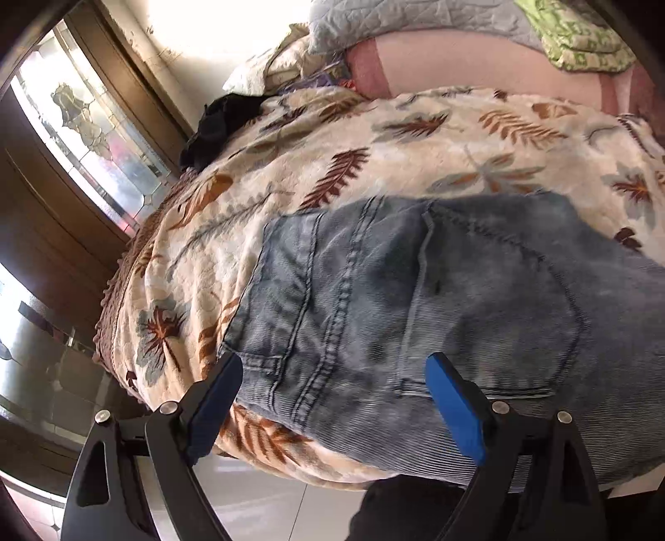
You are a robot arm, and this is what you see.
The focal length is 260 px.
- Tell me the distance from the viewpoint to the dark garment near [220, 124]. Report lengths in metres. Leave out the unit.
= 0.571
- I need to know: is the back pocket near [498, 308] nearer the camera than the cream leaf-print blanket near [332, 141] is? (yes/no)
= yes
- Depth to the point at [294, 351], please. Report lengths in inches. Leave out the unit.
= 6.6
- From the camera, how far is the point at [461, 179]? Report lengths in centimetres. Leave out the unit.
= 24.5
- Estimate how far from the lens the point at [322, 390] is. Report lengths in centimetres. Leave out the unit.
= 14.3
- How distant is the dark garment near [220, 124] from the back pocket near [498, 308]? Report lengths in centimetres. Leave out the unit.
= 77.3
